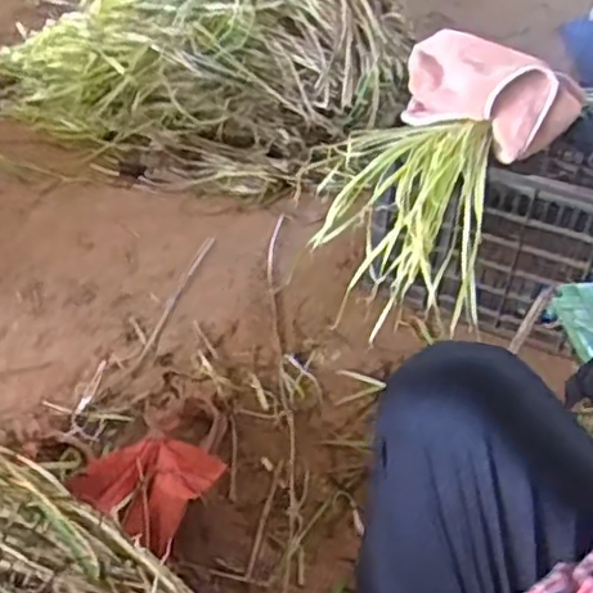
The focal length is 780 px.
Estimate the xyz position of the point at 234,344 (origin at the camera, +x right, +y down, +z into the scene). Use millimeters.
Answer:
(-90, 71, 1147)

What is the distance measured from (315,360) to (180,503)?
35.6 cm

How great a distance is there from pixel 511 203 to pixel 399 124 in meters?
0.200

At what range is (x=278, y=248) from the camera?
1.334 m

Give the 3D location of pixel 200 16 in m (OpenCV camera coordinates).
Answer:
(-0.193, -0.558, 1.627)

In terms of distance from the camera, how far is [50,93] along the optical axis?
1.636m

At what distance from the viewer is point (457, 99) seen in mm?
1102

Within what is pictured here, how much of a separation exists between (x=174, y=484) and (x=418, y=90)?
0.693 m

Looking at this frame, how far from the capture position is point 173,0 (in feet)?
5.456

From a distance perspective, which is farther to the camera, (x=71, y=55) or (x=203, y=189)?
(x=71, y=55)

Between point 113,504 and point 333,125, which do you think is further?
point 333,125

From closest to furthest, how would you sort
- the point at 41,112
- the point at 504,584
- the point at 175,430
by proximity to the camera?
the point at 504,584
the point at 175,430
the point at 41,112

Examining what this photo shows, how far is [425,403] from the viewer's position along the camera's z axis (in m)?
0.514

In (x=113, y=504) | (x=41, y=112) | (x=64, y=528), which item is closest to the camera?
(x=64, y=528)

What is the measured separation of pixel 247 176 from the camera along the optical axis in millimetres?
1435

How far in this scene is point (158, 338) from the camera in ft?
3.789

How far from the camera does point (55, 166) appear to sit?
58.81 inches

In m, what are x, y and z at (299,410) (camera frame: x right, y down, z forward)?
(0.004, 0.156, 1.050)

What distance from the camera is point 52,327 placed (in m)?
1.121

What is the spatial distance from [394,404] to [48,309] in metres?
0.793

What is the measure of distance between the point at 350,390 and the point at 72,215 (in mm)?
615

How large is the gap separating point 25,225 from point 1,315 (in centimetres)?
23.0
